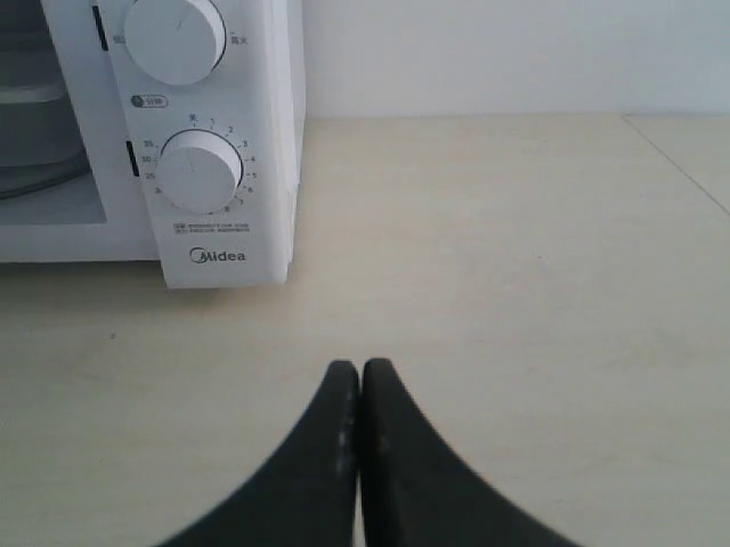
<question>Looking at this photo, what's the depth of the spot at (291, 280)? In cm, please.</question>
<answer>roughly 41.6 cm</answer>
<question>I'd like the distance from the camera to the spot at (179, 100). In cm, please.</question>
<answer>roughly 30.3 cm</answer>
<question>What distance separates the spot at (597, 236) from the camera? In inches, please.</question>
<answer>roughly 18.1 in</answer>
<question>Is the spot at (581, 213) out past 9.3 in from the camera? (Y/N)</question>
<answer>Y</answer>
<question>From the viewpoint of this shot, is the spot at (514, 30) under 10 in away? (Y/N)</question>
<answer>N</answer>
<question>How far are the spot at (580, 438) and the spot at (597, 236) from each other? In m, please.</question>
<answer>roughly 0.205 m</answer>
